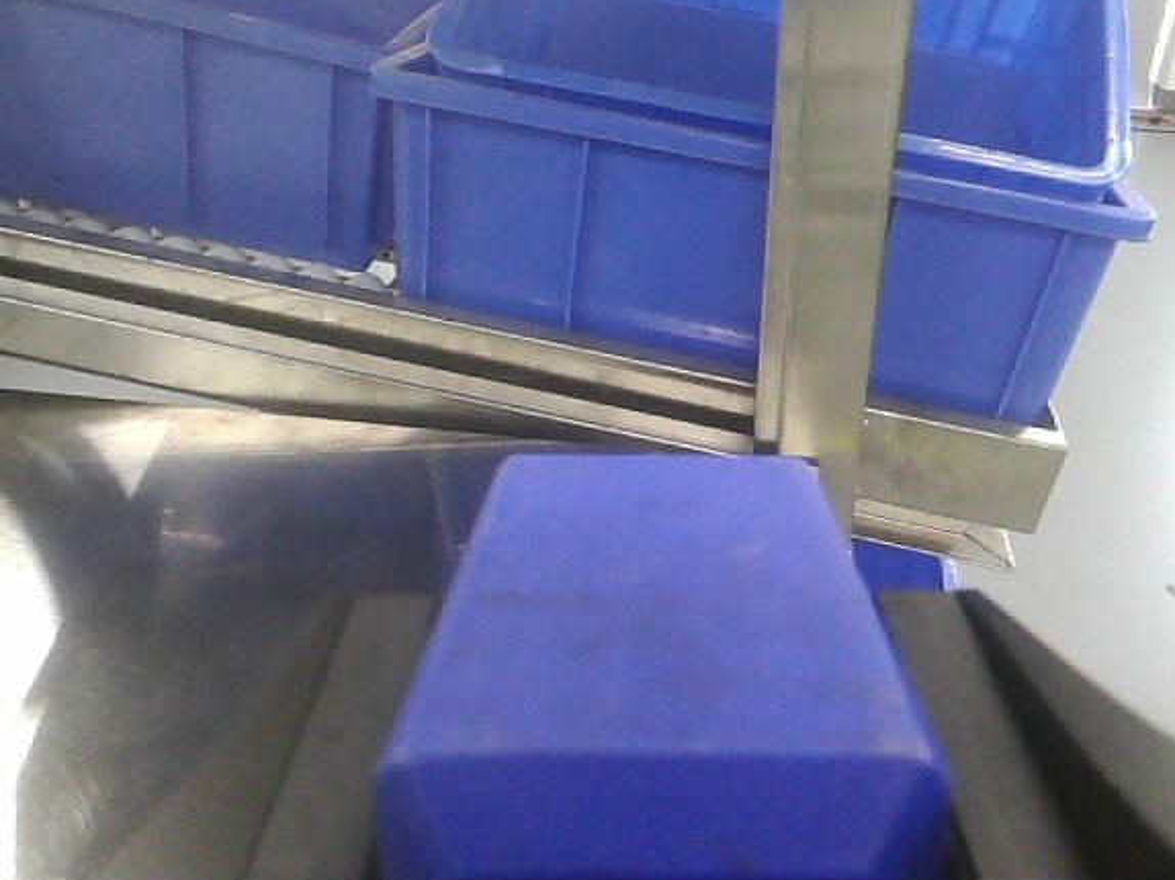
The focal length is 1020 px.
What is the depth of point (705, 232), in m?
0.636
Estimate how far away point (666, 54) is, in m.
0.848
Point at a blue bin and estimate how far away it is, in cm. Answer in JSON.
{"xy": [185, 66], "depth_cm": 68.6}
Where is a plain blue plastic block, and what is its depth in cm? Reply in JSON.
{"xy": [662, 715], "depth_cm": 7.8}
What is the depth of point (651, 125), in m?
0.600
